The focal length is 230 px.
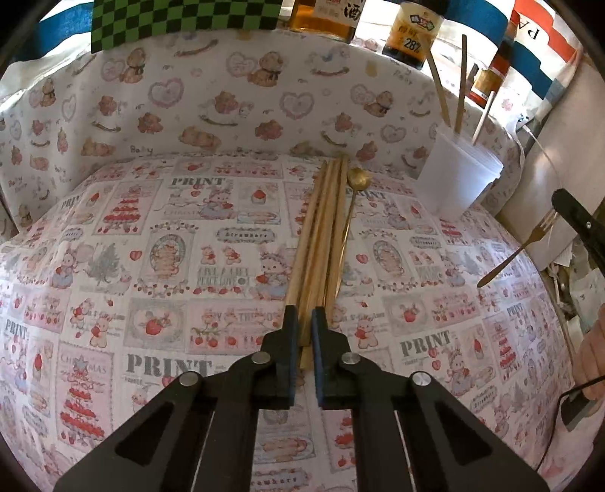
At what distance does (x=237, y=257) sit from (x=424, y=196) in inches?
9.39

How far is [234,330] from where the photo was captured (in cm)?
12.9

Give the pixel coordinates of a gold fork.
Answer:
[518, 250]

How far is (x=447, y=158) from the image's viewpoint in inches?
8.20

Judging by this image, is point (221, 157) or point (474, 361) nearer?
point (474, 361)

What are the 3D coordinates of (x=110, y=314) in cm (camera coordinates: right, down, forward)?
(-12.5, 4.0, 11.0)

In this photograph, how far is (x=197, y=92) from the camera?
6.57 inches

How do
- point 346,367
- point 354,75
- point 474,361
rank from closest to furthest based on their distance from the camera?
point 346,367, point 474,361, point 354,75

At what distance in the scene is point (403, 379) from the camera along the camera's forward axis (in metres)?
0.067

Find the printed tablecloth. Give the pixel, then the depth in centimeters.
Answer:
(151, 265), 14.0 centimeters

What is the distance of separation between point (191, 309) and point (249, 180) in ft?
0.450

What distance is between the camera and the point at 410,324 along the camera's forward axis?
0.155 m

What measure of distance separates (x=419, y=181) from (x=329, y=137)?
0.132m

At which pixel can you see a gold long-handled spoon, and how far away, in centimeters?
(356, 176), 24.4 centimeters

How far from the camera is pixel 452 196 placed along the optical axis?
0.229 m

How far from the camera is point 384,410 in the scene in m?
0.052

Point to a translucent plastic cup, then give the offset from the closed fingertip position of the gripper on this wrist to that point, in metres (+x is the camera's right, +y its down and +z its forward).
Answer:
(454, 182), offset (0.175, -0.116, 0.085)

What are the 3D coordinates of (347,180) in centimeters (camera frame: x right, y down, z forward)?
(5.2, -8.0, 24.7)

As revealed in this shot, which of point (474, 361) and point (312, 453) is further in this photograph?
point (474, 361)

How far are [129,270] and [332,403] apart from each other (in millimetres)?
154

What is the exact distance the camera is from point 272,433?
0.315ft
